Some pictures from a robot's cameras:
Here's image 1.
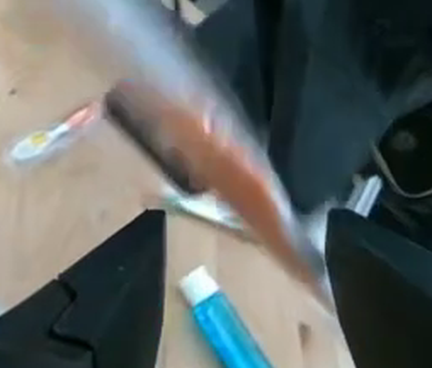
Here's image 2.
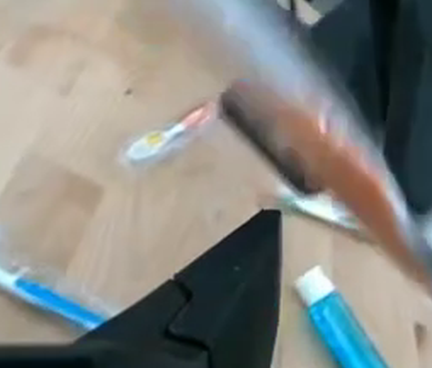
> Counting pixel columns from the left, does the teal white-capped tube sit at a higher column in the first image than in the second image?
no
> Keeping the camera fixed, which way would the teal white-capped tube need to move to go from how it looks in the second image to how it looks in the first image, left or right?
left
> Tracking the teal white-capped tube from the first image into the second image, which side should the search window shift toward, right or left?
right
